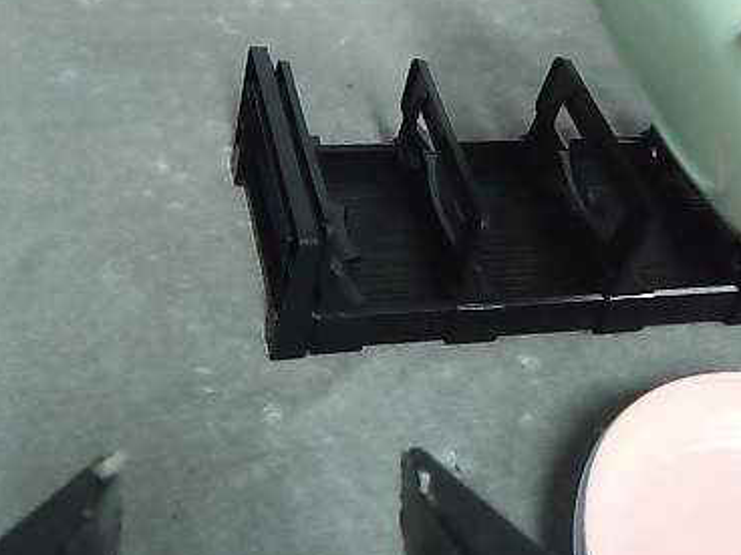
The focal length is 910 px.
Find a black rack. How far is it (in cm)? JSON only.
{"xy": [423, 236], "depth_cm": 45.1}
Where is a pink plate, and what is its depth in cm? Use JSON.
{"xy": [737, 491], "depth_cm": 38.5}
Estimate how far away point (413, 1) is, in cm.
59.1
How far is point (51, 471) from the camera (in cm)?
35.5
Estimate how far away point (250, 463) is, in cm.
36.8
